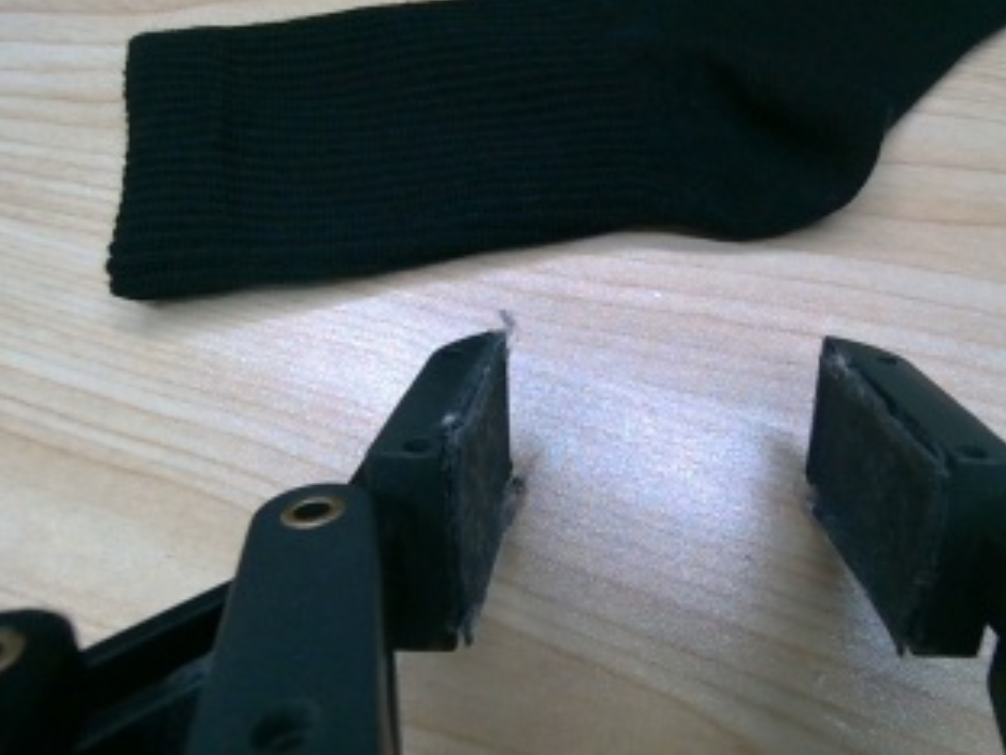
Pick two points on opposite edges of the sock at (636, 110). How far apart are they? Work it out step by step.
True size ≈ 16.3 cm
Endpoints: (127, 162), (933, 81)
Size in pixels = √((933 − 127)² + (162 − 81)²) = 810 px
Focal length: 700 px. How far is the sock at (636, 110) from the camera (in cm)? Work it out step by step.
Distance = focal length × true size / size in pixels = 700 × 16.3 / 810 = 14.1 cm
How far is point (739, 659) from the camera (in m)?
0.095
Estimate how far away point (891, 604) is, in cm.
7.6
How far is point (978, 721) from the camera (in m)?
0.091
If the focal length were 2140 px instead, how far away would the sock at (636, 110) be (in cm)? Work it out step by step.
Distance = focal length × true size / size in pixels = 2140 × 16.3 / 810 = 43.1 cm
